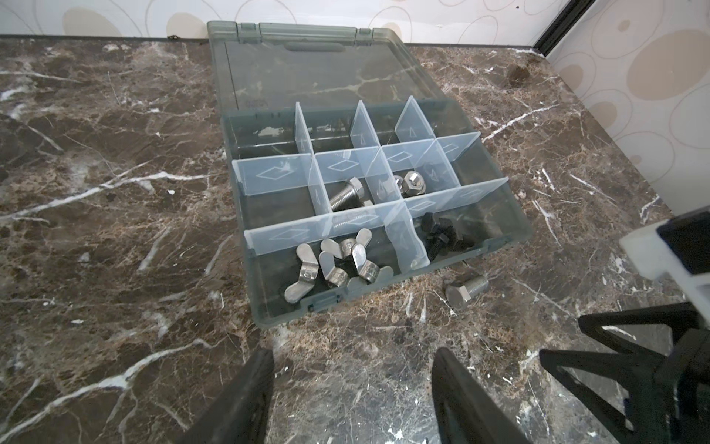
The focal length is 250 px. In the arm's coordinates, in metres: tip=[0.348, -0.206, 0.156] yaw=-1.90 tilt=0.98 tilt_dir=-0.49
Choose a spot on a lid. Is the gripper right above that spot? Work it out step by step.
Lid: at (279, 65)
Spot straight below the gripper: (314, 362)
Error right in the picture ≈ -0.074 m
Error up in the picture ≈ 0.355 m
Picture right, in the arm's axes = (cos(yaw), sin(yaw)) = (cos(-1.90), sin(-1.90)) = (-0.323, -0.946)
Picture up, in the arm's axes = (-sin(yaw), cos(yaw)) = (0.946, -0.323)
Move = error right * picture right + error up * picture up = -0.074 * (-0.323, -0.946) + 0.355 * (0.946, -0.323) = (0.360, -0.045) m
Target = tip + move = (0.348, -0.206) + (0.360, -0.045) = (0.708, -0.251) m
Length of the move = sqrt(0.360^2 + (-0.045)^2) = 0.363 m
Lined up (within 0.02 m)? 0.363 >= 0.02, so no
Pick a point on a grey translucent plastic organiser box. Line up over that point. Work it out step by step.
Grey translucent plastic organiser box: at (361, 150)
Spot straight below the gripper: (314, 362)
Error right in the picture ≈ 0.030 m
Error up in the picture ≈ 0.180 m
Picture right, in the arm's axes = (cos(yaw), sin(yaw)) = (cos(-1.90), sin(-1.90)) = (-0.323, -0.946)
Picture up, in the arm's axes = (-sin(yaw), cos(yaw)) = (0.946, -0.323)
Move = error right * picture right + error up * picture up = 0.030 * (-0.323, -0.946) + 0.180 * (0.946, -0.323) = (0.161, -0.087) m
Target = tip + move = (0.348, -0.206) + (0.161, -0.087) = (0.509, -0.293) m
Length of the move = sqrt(0.161^2 + (-0.087)^2) = 0.183 m
Lined up already (within 0.02 m)? 0.183 >= 0.02, so no
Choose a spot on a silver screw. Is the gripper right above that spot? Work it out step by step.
Silver screw: at (353, 190)
Spot straight below the gripper: (314, 362)
Error right in the picture ≈ 0.030 m
Error up in the picture ≈ 0.158 m
Picture right, in the arm's axes = (cos(yaw), sin(yaw)) = (cos(-1.90), sin(-1.90)) = (-0.323, -0.946)
Picture up, in the arm's axes = (-sin(yaw), cos(yaw)) = (0.946, -0.323)
Move = error right * picture right + error up * picture up = 0.030 * (-0.323, -0.946) + 0.158 * (0.946, -0.323) = (0.140, -0.079) m
Target = tip + move = (0.348, -0.206) + (0.140, -0.079) = (0.488, -0.285) m
Length of the move = sqrt(0.140^2 + (-0.079)^2) = 0.161 m
Lined up (within 0.02 m)? 0.161 >= 0.02, so no
